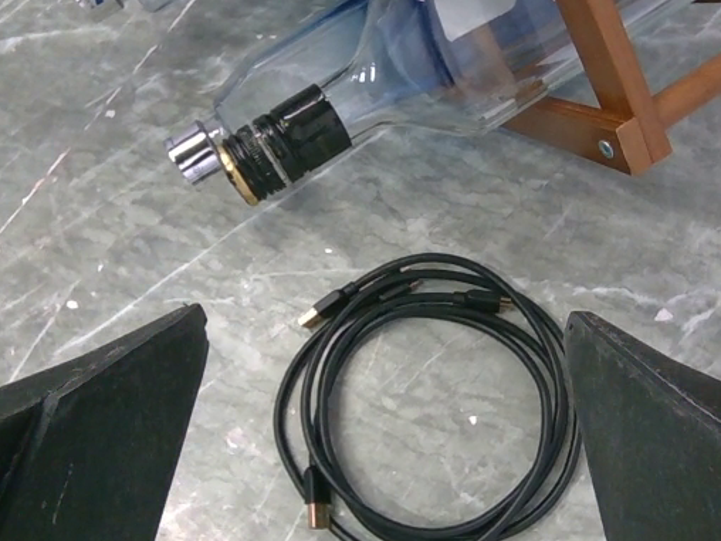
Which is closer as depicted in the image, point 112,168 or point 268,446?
point 268,446

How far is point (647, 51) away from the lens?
1.275 ft

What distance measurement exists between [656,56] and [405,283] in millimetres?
226

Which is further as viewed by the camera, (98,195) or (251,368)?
(98,195)

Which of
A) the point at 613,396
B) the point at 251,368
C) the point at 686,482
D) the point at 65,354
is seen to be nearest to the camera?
the point at 686,482

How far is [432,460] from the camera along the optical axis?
0.340 m

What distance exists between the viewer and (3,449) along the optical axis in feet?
0.266

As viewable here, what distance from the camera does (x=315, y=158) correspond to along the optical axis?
0.241m

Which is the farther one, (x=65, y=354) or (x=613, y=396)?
(x=65, y=354)

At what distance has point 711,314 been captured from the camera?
1.093 ft

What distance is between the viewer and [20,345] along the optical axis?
0.412 meters

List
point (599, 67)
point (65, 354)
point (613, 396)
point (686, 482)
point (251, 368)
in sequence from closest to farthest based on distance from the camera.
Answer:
point (686, 482)
point (613, 396)
point (599, 67)
point (251, 368)
point (65, 354)

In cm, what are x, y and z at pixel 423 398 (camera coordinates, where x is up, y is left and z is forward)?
(-7.2, -3.6, 35.1)

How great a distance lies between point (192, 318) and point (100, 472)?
0.046 m

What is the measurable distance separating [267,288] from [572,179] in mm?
202

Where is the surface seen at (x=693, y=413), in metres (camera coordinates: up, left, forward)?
(-0.020, -0.045, 0.081)

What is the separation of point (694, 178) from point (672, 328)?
0.315 ft

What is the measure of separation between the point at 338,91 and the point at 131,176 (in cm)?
25.0

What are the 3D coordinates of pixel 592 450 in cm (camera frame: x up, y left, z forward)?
(-3.8, -4.9, 12.6)

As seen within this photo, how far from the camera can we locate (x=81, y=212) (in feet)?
1.426

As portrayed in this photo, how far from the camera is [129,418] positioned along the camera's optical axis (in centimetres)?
11.5

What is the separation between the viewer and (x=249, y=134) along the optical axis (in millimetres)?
237
